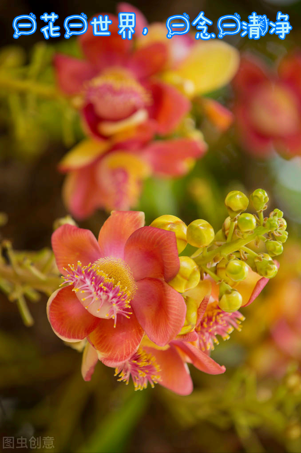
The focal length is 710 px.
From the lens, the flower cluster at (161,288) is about 441 millimetres away.
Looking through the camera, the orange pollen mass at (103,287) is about 441 millimetres away.
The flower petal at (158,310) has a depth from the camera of 438 millimetres.
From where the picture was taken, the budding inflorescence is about 425 millimetres away.
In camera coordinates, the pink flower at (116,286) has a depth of 443 millimetres.
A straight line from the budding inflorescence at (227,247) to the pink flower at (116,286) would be 74 millimetres long.
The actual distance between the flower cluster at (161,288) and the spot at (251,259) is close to 59 millimetres.
